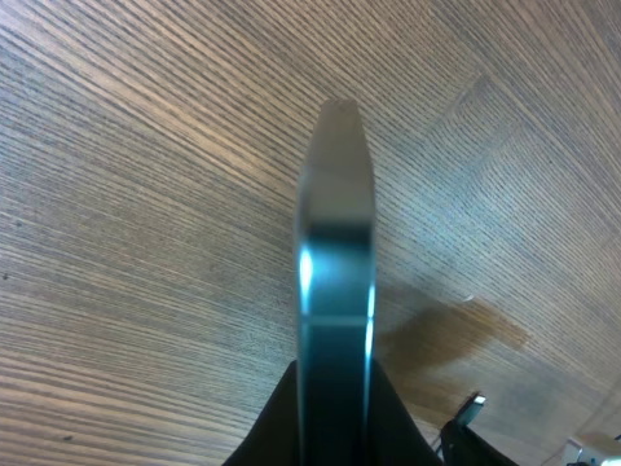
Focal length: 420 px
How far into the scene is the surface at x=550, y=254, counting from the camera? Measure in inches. Approx. 10.3in.
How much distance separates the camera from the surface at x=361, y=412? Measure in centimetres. Approx. 6.3cm.
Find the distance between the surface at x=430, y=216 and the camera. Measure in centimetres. Approx. 21.8cm.
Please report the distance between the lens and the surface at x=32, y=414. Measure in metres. Approx. 0.213m.
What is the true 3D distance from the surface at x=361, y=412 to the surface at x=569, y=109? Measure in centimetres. Approx. 21.3cm.
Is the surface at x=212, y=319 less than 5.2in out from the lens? No.
